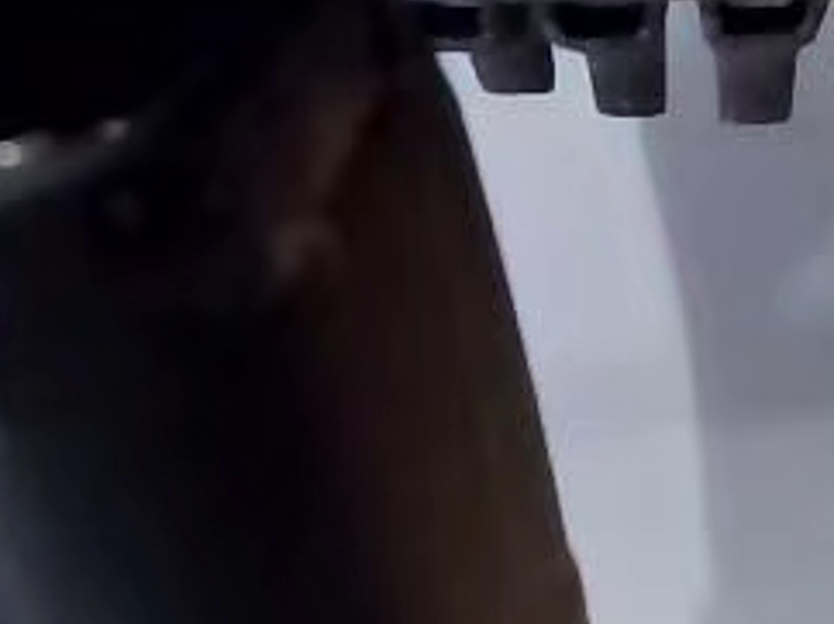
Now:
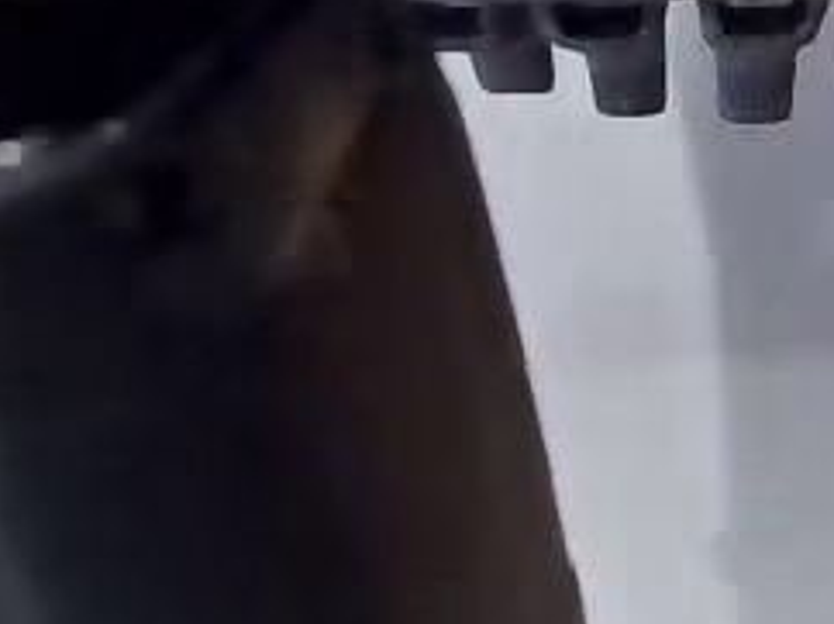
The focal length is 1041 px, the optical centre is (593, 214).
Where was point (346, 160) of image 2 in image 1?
on the gripper
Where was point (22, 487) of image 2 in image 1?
on the gripper
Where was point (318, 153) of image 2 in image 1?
on the gripper
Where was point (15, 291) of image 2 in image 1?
on the gripper
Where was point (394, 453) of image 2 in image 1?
on the gripper
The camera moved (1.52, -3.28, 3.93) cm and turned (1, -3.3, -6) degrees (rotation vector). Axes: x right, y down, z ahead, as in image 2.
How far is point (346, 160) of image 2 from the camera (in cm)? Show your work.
Match in image 1: it moves with the camera, so can't triangulate
Depth: about 5.5 cm
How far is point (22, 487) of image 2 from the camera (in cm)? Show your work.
Match in image 1: it moves with the camera, so can't triangulate
Depth: about 4.7 cm
